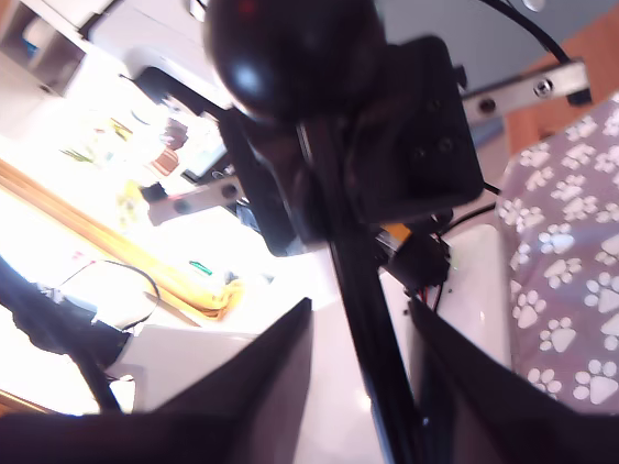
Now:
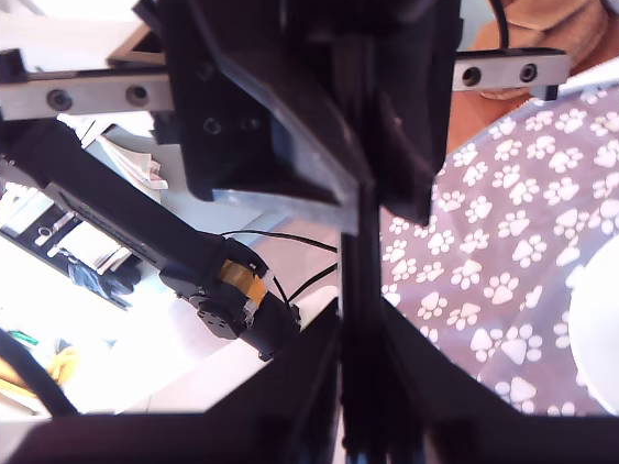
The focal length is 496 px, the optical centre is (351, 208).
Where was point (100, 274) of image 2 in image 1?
hidden
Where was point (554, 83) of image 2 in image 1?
moved
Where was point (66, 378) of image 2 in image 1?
[233, 306]
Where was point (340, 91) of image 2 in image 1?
moved
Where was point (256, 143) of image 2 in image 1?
moved
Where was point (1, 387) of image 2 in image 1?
[182, 308]
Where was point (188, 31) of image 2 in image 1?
moved
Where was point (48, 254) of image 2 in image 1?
hidden
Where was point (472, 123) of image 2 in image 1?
out of view
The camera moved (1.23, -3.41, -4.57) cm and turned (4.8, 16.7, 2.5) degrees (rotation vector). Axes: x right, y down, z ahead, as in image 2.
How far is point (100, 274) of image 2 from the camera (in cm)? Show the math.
Match in image 1: hidden, so can't triangulate
Estimated depth ~ 269.5 cm
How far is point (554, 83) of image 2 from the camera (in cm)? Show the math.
Match in image 1: it moved, so can't triangulate
Estimated depth ~ 17.1 cm
